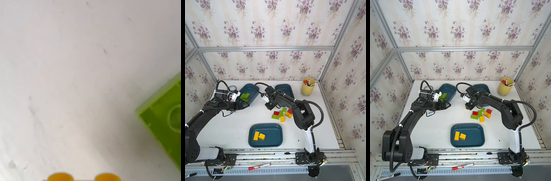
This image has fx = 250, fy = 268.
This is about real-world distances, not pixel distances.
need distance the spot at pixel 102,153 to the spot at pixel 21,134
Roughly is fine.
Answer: 5 centimeters
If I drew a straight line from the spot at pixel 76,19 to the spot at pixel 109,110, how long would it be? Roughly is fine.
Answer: 5 centimeters
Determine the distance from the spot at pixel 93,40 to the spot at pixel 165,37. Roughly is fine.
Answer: 4 centimeters
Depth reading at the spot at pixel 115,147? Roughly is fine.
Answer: 14 centimeters
